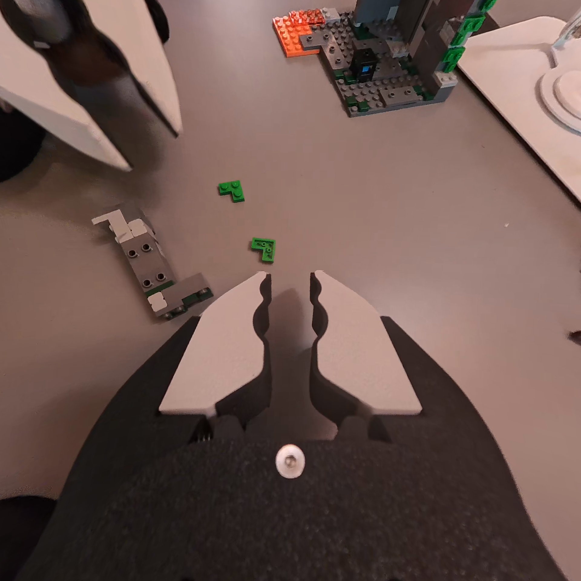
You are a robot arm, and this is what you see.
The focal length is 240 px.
How far away does the spot at <115, 194> sit from the point where this was shot?
(A) 25.5 cm
(B) 55.9 cm
(C) 37.8 cm
(D) 17.3 cm
Answer:
D
How much distance separates the camera from the spot at <95, 323>?
(A) 14.8 cm
(B) 23.9 cm
Answer:
A
Figure out whether the spot at <0, 159> or the spot at <122, 25> is nearer the camera.
(A) the spot at <122, 25>
(B) the spot at <0, 159>
Answer:
A
Estimate the distance from the camera to the spot at <366, 103>.
(A) 20.7 cm
(B) 32.6 cm
Answer:
A
What's the camera's distance to the spot at <367, 365>?
(A) 7.5 cm
(B) 14.5 cm
(C) 3.8 cm
Answer:
A
how far away is the spot at <538, 90> from the camera in this shot
(A) 15.9 cm
(B) 10.8 cm
(C) 23.3 cm
Answer:
C
